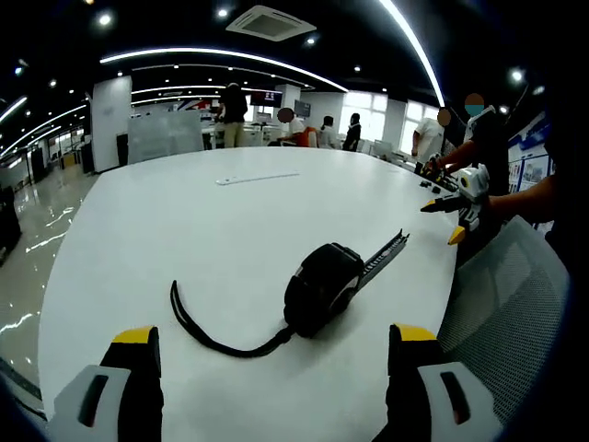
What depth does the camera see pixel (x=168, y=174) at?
Approximately 577 mm.
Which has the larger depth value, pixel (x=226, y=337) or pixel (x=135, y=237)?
pixel (x=135, y=237)
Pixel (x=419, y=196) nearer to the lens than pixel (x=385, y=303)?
no
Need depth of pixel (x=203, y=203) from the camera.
It's roughly 409 mm from the lens.
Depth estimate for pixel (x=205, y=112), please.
That's 4581 mm.
